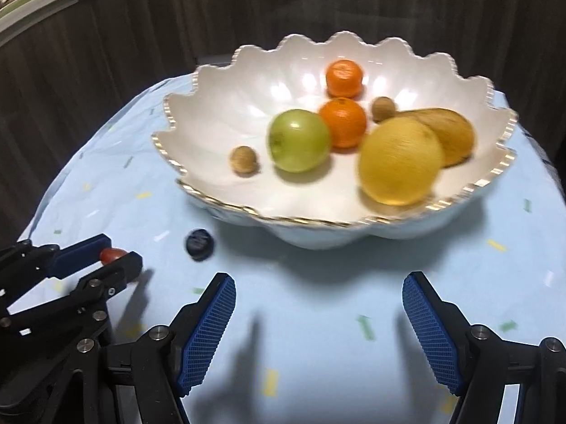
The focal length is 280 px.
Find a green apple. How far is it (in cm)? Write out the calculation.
Position in the image: (299, 141)
Edge pixels: (266, 141), (331, 141)
Size in the image = 331 - 266 = 65 px
Real size ≈ 4.8 cm
Depth = focal length × real size / size in the image = 280 × 4.8 / 65 = 20.7 cm
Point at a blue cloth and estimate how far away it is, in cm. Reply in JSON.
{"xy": [315, 342], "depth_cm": 13.9}
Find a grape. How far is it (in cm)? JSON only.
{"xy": [112, 254], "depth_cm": 14.8}
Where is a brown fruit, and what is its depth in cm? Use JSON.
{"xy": [451, 136], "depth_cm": 18.5}
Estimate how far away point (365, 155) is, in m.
0.171
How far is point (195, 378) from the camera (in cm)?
6.9
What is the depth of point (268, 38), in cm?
56.3
